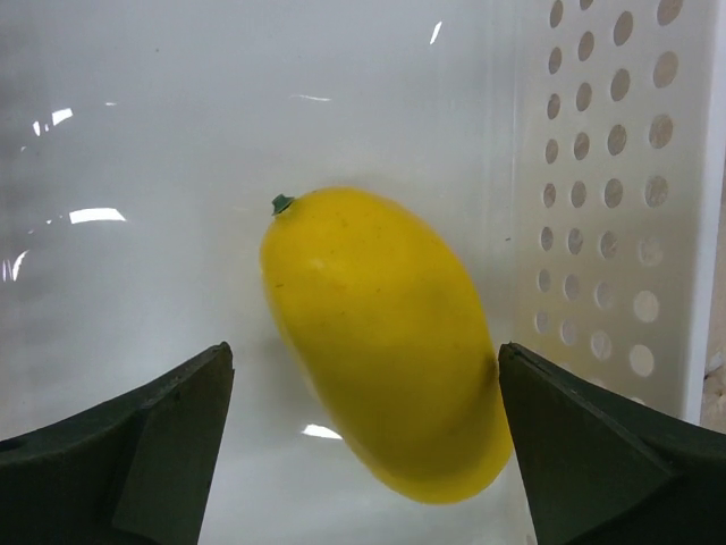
The distance between the camera and the point at (254, 319) comes out to 17.7 cm.
From the lens, the point at (326, 45) is about 16.9 cm away.
The range offset of the point at (507, 312) beyond the point at (340, 380) is 6.1 cm.
Looking at the point at (323, 443) and the point at (297, 326), the one further back is the point at (323, 443).
